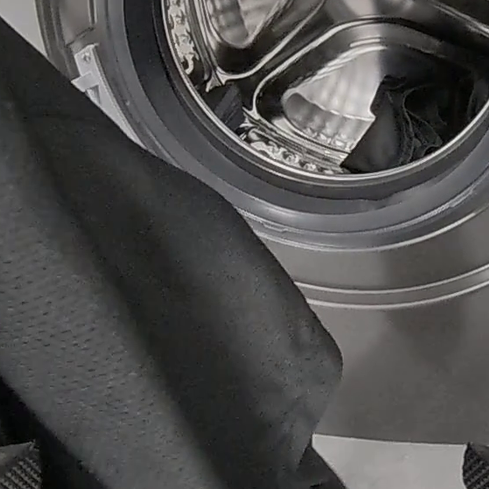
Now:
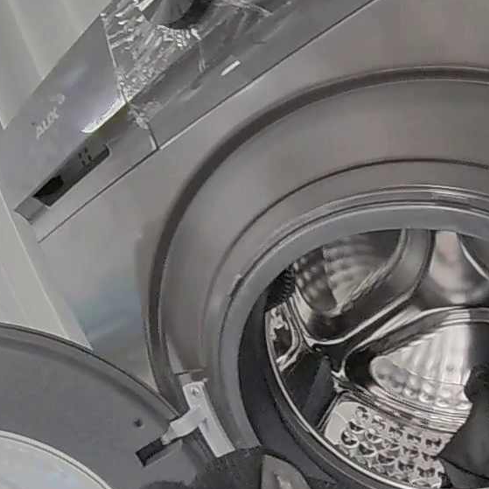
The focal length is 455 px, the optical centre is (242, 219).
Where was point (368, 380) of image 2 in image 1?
[279, 113]
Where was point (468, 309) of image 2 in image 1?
[377, 25]
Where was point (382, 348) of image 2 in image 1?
[292, 78]
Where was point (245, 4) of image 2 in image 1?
out of view
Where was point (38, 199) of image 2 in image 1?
out of view
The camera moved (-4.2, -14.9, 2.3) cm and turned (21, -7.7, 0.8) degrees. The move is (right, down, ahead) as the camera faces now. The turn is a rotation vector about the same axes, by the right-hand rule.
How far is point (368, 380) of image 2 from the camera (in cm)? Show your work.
Same point in image 1: (279, 113)
Lens distortion: too large to triangulate
Depth ≈ 63.9 cm
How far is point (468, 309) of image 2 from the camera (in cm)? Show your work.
Same point in image 1: (377, 25)
Lens distortion: too large to triangulate
Depth ≈ 52.0 cm
